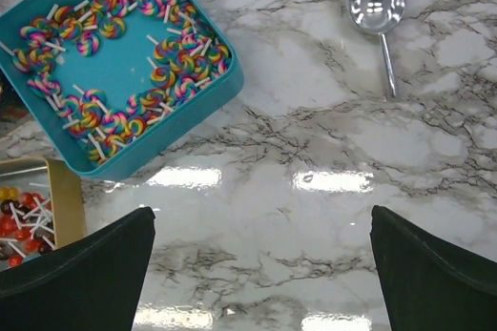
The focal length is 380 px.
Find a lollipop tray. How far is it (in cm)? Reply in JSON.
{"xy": [119, 69], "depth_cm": 39.8}
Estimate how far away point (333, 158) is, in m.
0.381
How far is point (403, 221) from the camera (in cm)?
12.2
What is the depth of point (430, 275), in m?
0.092
